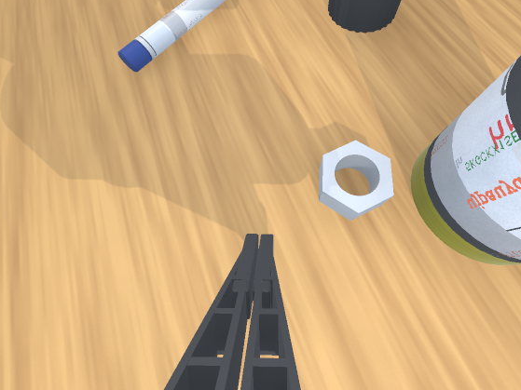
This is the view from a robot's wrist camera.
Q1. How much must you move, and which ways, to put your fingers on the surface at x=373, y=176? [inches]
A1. 2 inches right, 1 inch up, 1 inch forward.

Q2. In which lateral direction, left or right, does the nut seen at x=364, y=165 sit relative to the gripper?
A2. Right.

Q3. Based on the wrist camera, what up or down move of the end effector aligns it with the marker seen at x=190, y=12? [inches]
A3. 5 inches up.

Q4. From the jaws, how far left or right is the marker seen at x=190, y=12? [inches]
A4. 2 inches left.

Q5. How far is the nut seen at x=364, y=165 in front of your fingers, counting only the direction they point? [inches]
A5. Approximately 1 inch.

